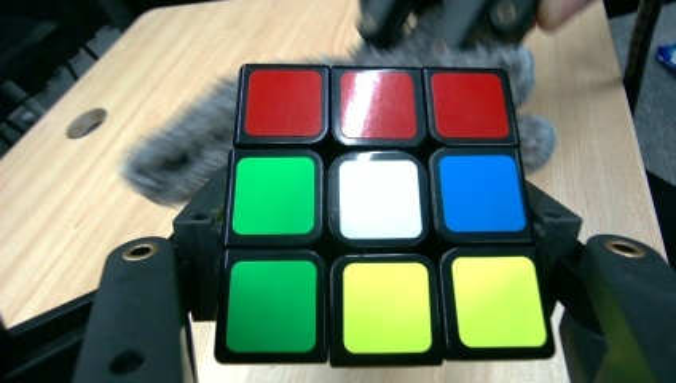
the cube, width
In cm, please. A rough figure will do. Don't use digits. Two centimetres
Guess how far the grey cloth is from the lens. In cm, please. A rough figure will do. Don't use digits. Eleven centimetres
